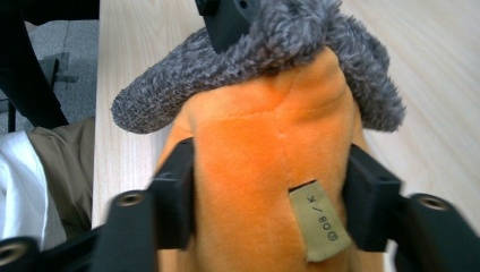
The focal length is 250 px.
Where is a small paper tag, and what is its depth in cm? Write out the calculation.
Pixel: (327, 240)
Opposite edges: (303, 184), (331, 256)
Size in pixels = sqrt((331 - 303)**2 + (256 - 184)**2) = 77 px
Actual size ~ 2.2 cm
Distance from the camera = focal length * actual size / size in pixels = 250 * 2.2 / 77 = 7.1 cm
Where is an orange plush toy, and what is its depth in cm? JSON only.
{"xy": [299, 86], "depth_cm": 6.7}
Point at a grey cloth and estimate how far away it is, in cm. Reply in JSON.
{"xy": [297, 26], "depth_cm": 6.3}
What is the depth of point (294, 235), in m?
0.07
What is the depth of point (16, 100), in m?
0.40
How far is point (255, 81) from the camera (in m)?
0.07
